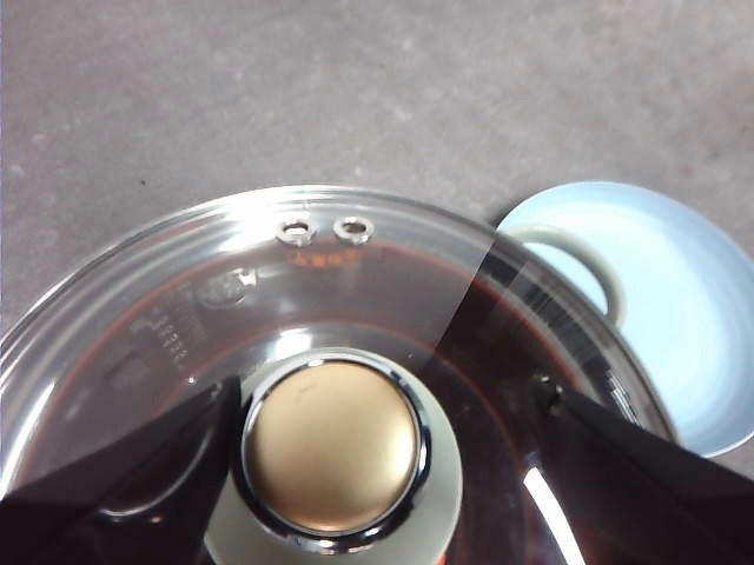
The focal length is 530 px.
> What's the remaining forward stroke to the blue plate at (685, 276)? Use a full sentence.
Along where the gripper points, the separation between its tips and the blue plate at (685, 276) is 10.1 in.
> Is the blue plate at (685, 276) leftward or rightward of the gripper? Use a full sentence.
To line up with the blue plate at (685, 276), the gripper must shift right.
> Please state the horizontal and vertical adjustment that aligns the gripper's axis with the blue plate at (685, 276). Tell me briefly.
The gripper should go 8.6 in right and 2.4 in down.
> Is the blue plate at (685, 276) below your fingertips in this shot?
No.
